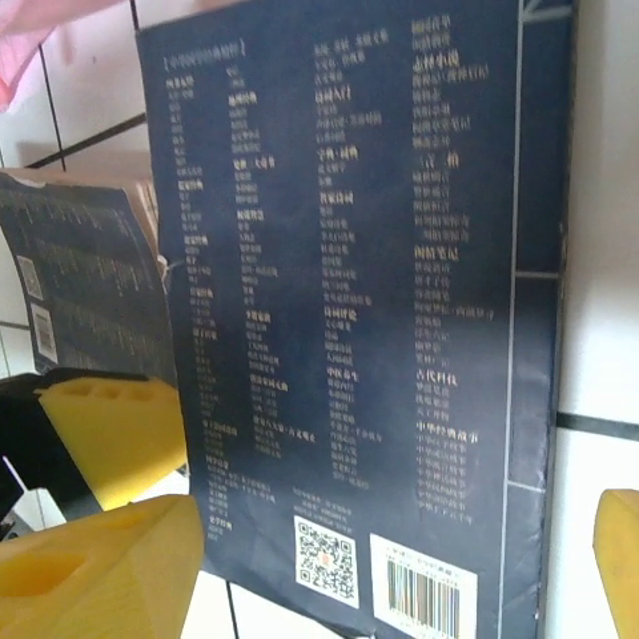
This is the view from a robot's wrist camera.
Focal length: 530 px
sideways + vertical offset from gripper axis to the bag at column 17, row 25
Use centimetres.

13.7 cm left and 8.5 cm up

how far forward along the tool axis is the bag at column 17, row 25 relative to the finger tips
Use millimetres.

approx. 150 mm

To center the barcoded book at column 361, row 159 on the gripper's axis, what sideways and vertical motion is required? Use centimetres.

0.8 cm left and 5.2 cm up

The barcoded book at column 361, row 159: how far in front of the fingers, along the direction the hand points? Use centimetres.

approx. 6.3 cm

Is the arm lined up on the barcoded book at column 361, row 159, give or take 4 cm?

no

